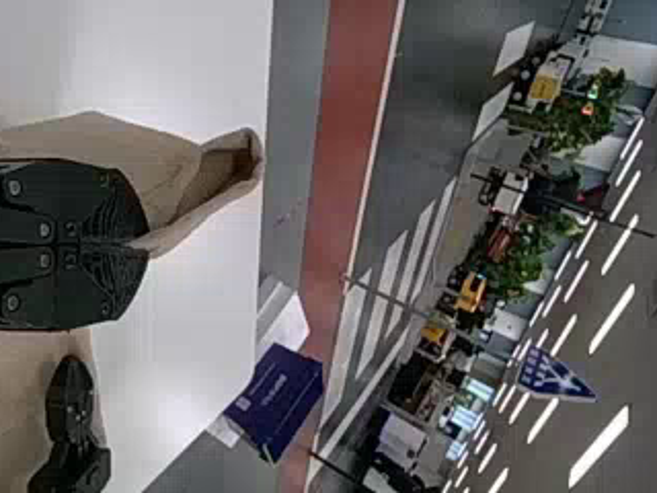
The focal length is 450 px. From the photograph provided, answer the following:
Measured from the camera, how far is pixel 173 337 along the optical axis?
69.0 cm

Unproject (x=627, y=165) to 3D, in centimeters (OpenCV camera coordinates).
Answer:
(641.5, -175.3, 996.8)

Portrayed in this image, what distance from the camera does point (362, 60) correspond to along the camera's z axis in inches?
108.39

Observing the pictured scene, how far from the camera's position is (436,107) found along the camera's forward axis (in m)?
4.28

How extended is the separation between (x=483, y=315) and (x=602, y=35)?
6681mm

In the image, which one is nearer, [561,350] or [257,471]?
[257,471]

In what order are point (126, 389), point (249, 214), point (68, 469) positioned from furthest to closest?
1. point (249, 214)
2. point (126, 389)
3. point (68, 469)

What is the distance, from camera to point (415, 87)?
3.61 metres

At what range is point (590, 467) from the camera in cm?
467.8

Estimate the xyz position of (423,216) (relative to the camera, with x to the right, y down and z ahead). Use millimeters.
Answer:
(1146, -363, 5505)

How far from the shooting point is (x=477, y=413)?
971.0 centimetres

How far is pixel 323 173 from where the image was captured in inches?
117.51

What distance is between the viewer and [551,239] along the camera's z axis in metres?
10.13

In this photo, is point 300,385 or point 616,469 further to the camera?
point 616,469

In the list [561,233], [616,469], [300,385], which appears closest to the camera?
[300,385]

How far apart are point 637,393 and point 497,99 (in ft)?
14.05

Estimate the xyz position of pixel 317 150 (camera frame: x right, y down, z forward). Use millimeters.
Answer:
(-78, -609, 2834)

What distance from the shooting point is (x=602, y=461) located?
4529 millimetres

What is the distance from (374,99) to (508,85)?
16.290 ft

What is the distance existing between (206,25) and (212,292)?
0.41 metres

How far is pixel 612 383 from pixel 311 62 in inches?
196.96

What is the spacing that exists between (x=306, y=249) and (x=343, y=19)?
58.85 inches
